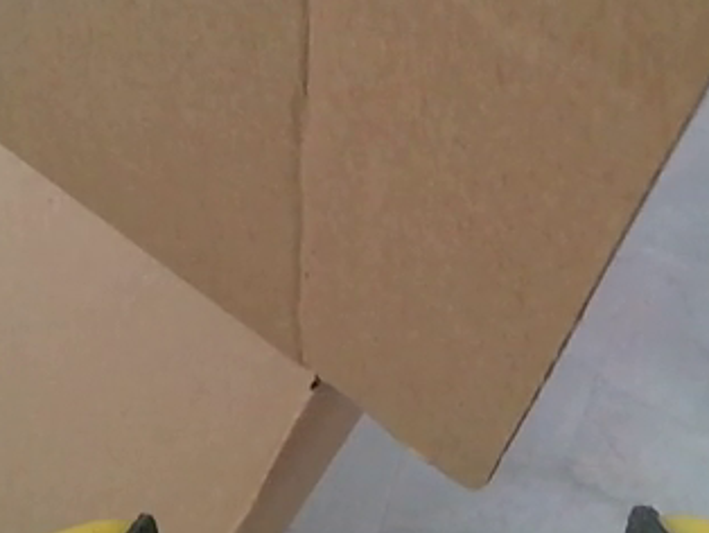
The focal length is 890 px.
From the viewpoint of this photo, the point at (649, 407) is 0.33 m away.
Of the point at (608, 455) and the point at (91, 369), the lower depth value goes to the point at (91, 369).
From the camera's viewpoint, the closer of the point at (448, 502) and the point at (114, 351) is the point at (114, 351).
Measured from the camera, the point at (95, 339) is 0.25 m away.
